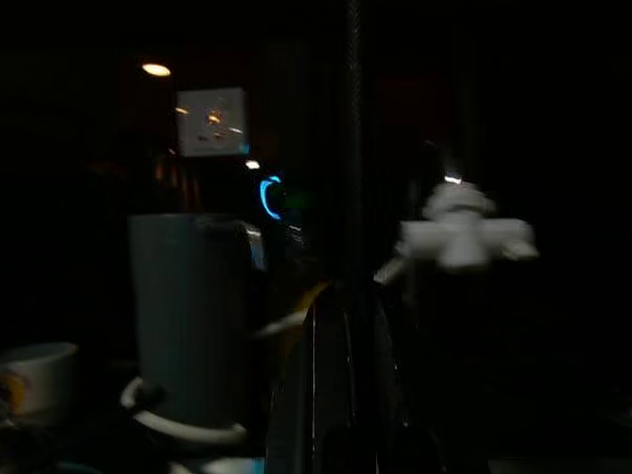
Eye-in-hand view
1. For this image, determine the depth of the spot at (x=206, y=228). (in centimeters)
Depth: 41.9 cm.
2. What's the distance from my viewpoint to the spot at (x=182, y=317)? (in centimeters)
Somewhere near 42.1 cm.
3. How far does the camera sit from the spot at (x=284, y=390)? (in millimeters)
Depth: 72 mm.
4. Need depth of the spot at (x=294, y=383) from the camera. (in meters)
That's 0.072 m.
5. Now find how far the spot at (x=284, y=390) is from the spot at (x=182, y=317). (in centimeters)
Roughly 37.5 cm in a straight line.
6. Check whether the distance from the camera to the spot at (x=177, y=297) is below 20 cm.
No
